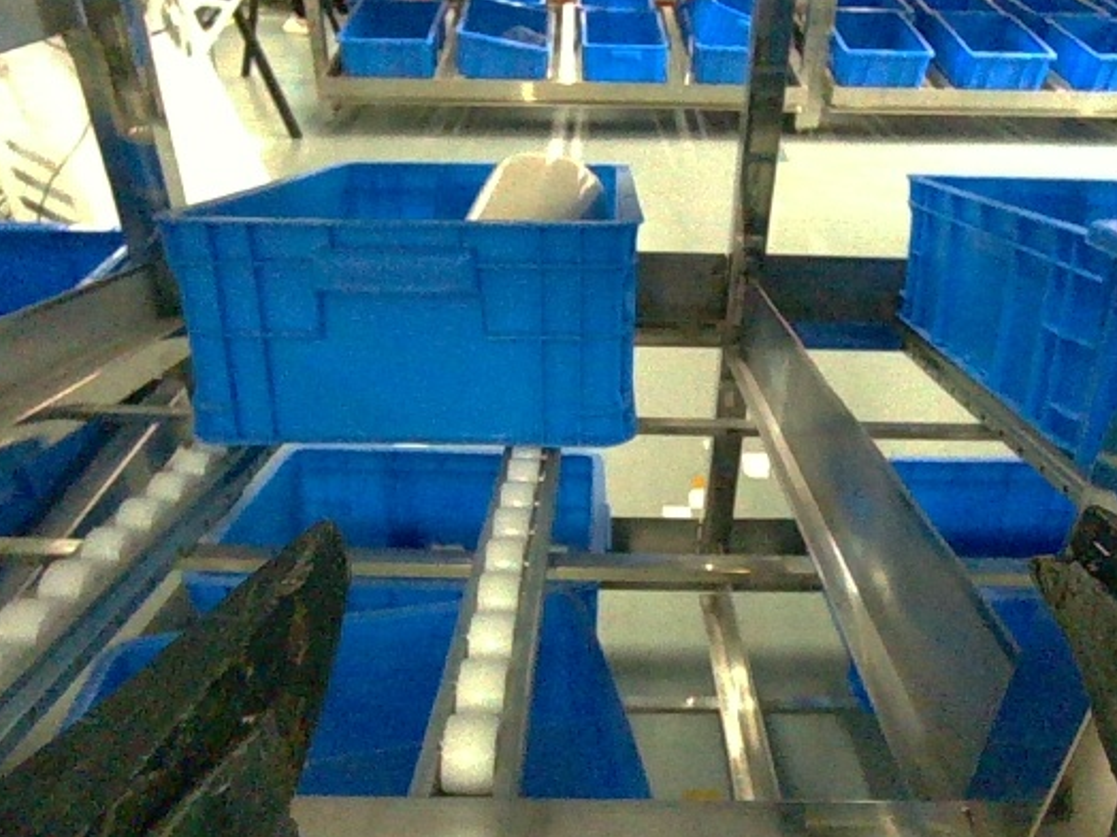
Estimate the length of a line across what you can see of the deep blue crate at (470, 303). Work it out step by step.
Actual size ≈ 30.1 cm
Opposite edges: (181, 302), (635, 305)
Apparent size = √((635 − 181)² + (305 − 302)²) = 454 px
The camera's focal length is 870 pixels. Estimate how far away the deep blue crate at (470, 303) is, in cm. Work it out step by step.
Depth = focal length × actual size ÷ apparent size = 870 × 30.1 ÷ 454 = 57.7 cm
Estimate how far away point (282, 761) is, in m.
0.08
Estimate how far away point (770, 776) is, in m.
0.93
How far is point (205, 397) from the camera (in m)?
0.62
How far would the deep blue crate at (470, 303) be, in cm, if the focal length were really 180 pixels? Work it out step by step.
Depth = focal length × actual size ÷ apparent size = 180 × 30.1 ÷ 454 = 11.9 cm
